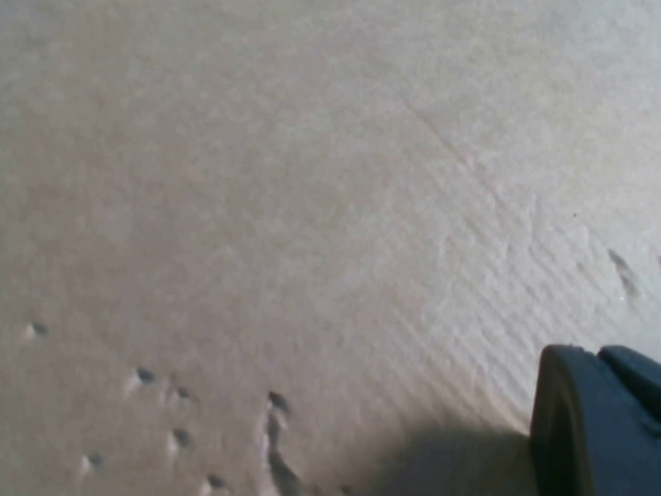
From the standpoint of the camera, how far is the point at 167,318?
10.2cm

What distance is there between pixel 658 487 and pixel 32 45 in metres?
0.118

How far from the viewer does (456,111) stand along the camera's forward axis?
0.153m

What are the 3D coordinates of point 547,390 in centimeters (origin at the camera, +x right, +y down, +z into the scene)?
(3.5, 2.3, 10.9)

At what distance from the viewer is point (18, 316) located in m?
0.095

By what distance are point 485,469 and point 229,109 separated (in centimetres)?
7.9

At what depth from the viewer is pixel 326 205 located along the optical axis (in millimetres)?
125

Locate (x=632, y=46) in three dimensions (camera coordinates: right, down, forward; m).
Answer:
(0.088, -0.058, 0.195)

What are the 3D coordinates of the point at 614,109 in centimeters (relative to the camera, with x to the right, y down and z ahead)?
(7.4, -3.6, 17.5)

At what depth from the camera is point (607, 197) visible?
0.156 m

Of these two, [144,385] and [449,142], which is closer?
[144,385]

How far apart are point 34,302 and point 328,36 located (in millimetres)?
88

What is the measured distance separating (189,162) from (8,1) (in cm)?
4.5

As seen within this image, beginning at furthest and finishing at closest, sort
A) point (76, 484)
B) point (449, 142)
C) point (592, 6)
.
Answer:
point (592, 6)
point (449, 142)
point (76, 484)

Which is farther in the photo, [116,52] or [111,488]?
[116,52]

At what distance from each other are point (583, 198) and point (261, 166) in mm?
76

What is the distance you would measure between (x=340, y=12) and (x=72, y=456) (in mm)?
113

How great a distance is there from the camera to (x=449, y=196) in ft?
0.451

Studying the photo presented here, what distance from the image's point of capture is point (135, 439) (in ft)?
0.301

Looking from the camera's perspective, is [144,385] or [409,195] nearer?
[144,385]

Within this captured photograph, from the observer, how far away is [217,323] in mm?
105

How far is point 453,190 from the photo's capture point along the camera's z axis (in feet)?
0.456

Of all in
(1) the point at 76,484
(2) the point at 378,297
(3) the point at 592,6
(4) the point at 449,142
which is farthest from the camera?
(3) the point at 592,6
